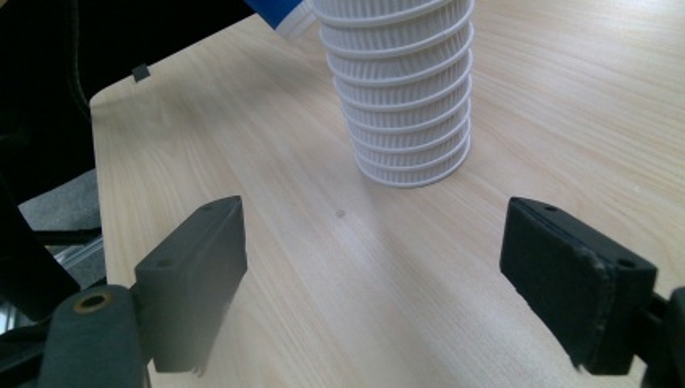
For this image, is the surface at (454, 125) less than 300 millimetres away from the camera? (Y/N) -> Y
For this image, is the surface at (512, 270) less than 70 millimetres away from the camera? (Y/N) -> N
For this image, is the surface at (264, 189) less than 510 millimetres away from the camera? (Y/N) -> Y
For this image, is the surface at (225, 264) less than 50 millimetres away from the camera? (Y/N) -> N
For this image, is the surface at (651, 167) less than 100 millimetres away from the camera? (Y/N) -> N
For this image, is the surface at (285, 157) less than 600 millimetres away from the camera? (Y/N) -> Y
